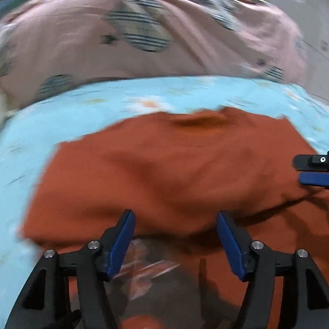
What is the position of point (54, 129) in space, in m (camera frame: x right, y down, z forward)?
(-0.244, -0.078, 0.298)

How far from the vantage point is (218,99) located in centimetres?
37.8

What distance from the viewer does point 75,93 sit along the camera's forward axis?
15.42 inches

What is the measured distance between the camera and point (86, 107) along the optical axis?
1.148 ft

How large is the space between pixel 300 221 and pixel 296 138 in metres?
0.20

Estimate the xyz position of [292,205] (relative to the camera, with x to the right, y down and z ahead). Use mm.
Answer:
(163, 52, 157)

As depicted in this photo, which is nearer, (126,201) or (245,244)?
(245,244)

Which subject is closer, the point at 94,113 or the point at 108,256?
the point at 108,256

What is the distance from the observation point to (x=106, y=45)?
352mm

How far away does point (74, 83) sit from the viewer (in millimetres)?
408

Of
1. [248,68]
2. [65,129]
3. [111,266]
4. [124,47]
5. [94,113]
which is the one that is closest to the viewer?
[111,266]

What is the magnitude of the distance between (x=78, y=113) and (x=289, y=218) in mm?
437

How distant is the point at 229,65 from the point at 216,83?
0.12 m

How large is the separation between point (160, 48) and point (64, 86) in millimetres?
317

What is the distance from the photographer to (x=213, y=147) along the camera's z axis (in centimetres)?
21.8

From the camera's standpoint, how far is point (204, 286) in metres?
0.11

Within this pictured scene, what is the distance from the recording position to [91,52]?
35.3 centimetres
